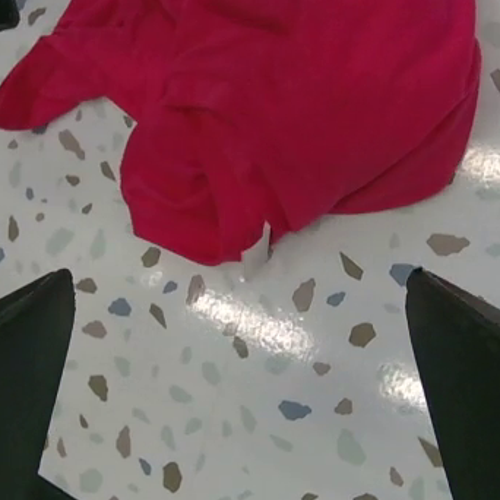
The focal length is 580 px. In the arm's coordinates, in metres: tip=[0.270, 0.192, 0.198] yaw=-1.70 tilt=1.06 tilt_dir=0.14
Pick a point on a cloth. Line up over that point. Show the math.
Cloth: at (279, 28)
Where the gripper would land: (387, 288)
Offset right in the image: about -0.033 m
Offset up in the image: about 0.126 m
Image right, in the arm's axes = (cos(yaw), sin(yaw)) = (cos(-1.70), sin(-1.70)) = (-0.129, -0.992)
Image up, in the arm's axes = (-sin(yaw), cos(yaw)) = (0.992, -0.129)
Move = offset right * image right + offset up * image up = -0.033 * (-0.129, -0.992) + 0.126 * (0.992, -0.129) = (0.129, 0.016) m
Target = tip + move = (0.270, 0.192) + (0.129, 0.016) = (0.399, 0.208) m
Distance to move = sqrt(0.129^2 + 0.016^2) = 0.130 m
Already lined up (within 0.02 m)? 0.130 >= 0.02, so no
